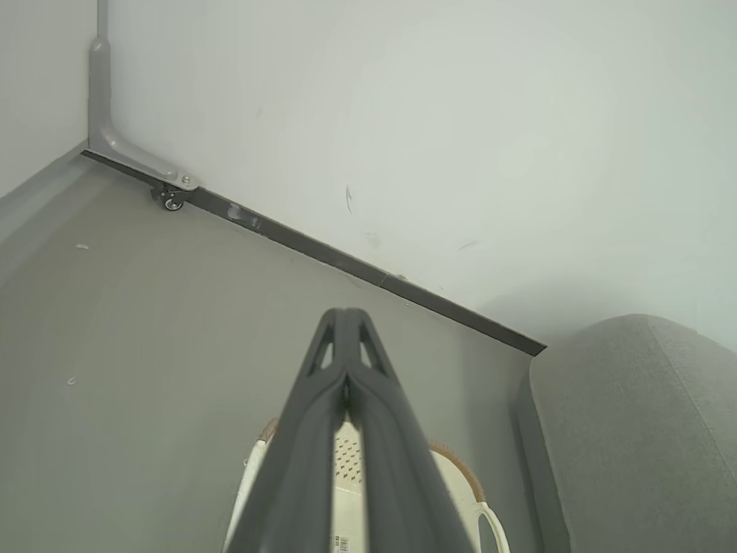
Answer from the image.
Query: How far away from the viewer does point (49, 452) sit? In millimetres, please. Just the number.
Result: 426
Query: What's the camera depth reading for point (282, 172)? In millimetres, please. Just the number.
Result: 741
Query: For this photo, is point (500, 493) or point (11, 206) closer to the camera?
Result: point (11, 206)
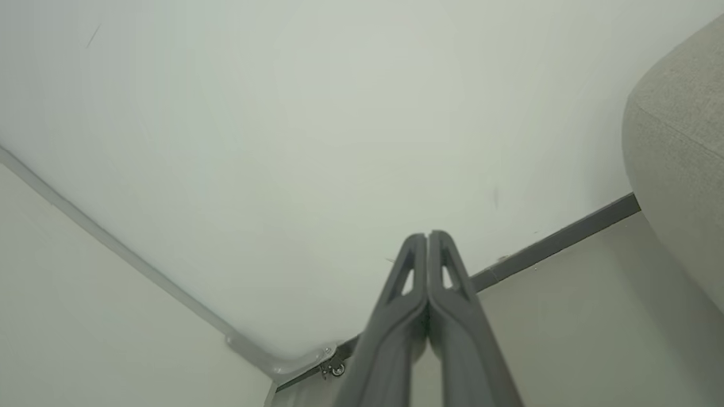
Query: How far away from the viewer does point (140, 363) sit? In millimetres, please. Just the number.
Result: 842
Query: What's the camera depth reading for point (456, 213)? In millimetres, please. Just the number.
Result: 793
Query: For this photo, is point (1, 104) or point (602, 22) closer to the camera?
Result: point (602, 22)
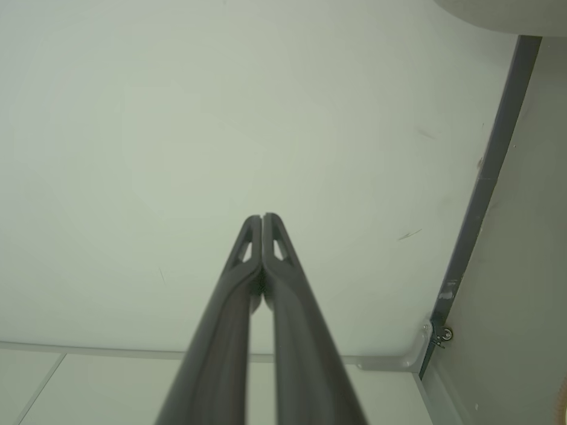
Query: How far away from the viewer does point (431, 238) sit? In millimetres, please. Just the number.
Result: 835
Query: What's the camera depth reading for point (58, 57)? In millimetres, please. Just the number.
Result: 549
Query: For this photo, is point (14, 279) or point (124, 17) closer to the camera?
Result: point (124, 17)
